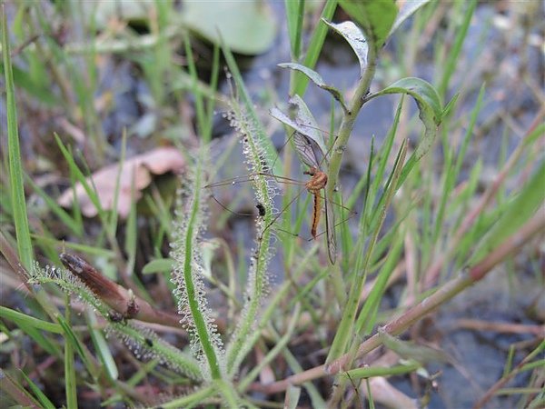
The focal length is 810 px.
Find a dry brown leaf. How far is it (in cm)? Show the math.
Position in the image: (126, 177)
Endpoints: (63, 206), (181, 154)
Apparent size = sqrt((181 - 63)^2 + (206 - 154)^2) = 129 px
True size: about 4.0 cm
Depth = focal length * true size / apparent size = 810 * 4.0 / 129 = 25.1 cm
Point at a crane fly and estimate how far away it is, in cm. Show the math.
Position in the image: (311, 185)
Endpoints: (262, 173), (336, 243)
Apparent size = sqrt((336 - 262)^2 + (243 - 173)^2) = 102 px
True size: about 1.9 cm
Depth = focal length * true size / apparent size = 810 * 1.9 / 102 = 15.1 cm
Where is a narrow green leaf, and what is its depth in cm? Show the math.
Position in the image: (252, 114)
Endpoints: (223, 47), (278, 174)
Apparent size = sqrt((278 - 223)^2 + (174 - 47)^2) = 138 px
True size: about 3.1 cm
Depth = focal length * true size / apparent size = 810 * 3.1 / 138 = 18.2 cm
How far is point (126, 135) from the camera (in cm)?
29.6
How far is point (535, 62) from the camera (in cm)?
33.5
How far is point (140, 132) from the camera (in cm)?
29.0
